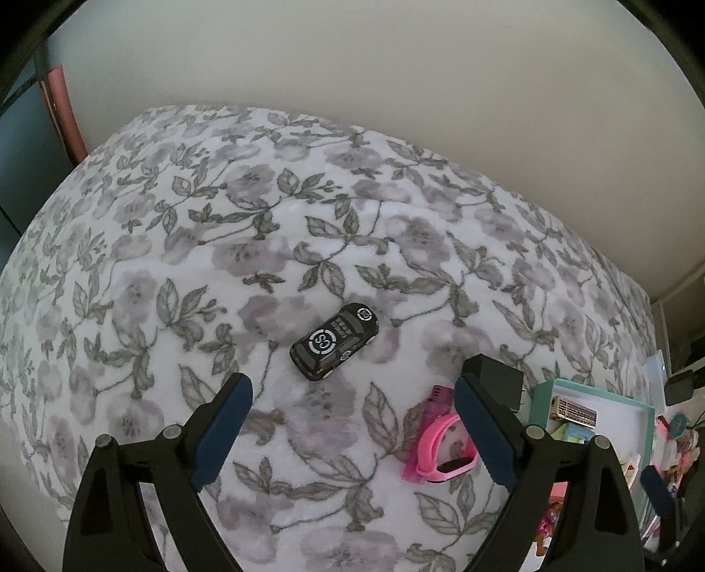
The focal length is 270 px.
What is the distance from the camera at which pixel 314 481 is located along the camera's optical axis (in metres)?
0.166

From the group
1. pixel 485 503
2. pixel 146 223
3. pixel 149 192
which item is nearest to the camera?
pixel 485 503

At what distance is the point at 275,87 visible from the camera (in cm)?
35.7

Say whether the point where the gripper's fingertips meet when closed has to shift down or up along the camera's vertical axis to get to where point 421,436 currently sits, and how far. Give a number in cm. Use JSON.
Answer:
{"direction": "down", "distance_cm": 6.0}

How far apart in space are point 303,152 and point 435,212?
19.0 centimetres

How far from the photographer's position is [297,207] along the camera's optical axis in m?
0.273

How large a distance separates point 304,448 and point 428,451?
89 mm

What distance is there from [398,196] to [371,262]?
106 millimetres

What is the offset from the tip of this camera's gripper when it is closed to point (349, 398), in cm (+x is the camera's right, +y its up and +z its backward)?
(-0.1, -3.8, -6.6)

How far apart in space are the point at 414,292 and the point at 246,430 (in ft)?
0.602

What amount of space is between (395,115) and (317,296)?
33.0cm

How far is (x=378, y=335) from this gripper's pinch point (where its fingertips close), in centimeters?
9.4

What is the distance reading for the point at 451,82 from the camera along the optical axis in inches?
10.81

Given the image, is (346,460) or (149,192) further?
(149,192)

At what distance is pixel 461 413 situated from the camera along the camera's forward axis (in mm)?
101

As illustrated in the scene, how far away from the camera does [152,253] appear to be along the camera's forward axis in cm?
22.9

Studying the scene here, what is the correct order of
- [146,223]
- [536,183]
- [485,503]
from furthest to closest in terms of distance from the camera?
[536,183] > [146,223] > [485,503]

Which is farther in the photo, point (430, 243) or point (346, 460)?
point (430, 243)

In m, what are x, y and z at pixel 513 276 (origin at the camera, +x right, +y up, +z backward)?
(0.174, 0.028, -0.255)

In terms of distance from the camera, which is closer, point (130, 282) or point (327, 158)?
point (130, 282)

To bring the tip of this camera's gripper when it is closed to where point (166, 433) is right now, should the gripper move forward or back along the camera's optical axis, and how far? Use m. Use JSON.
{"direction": "back", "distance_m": 0.067}

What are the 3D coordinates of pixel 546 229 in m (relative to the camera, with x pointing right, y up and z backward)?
(0.290, 0.109, -0.318)

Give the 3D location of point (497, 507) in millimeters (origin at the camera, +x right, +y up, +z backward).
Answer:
(128, -181, -161)

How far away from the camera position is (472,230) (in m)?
0.289

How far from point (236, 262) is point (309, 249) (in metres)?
0.069

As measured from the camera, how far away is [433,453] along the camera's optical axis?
16.1 cm

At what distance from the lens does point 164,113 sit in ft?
1.251
